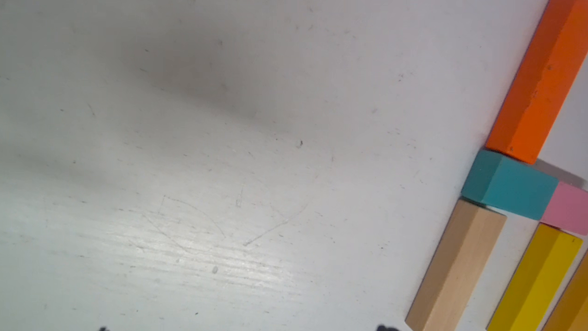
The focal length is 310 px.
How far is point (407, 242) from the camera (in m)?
0.20
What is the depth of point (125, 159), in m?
0.14
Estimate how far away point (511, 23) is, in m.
0.17
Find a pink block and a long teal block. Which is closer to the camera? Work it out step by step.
Pink block: at (574, 205), depth ≈ 21.5 cm
Long teal block: at (503, 184), depth ≈ 18.7 cm
Depths: 18.7 < 21.5
Closer to the camera: long teal block
